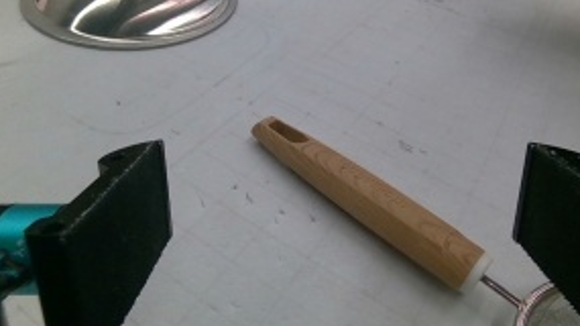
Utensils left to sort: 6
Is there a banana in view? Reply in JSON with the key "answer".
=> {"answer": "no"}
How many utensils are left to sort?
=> 6 utensils
How long does the wooden handle at [367, 200] measure from end to end in m?
=> 0.119
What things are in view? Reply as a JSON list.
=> ["utensil with a wooden handle", "shiny round metal object", "black gripper fingers", "teal object", "pale grey surface"]
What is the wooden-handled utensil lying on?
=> It is lying on a pale grey, scuffed surface.
Width across the wooden handle at [367, 200], please. Measure in m.
=> 0.020
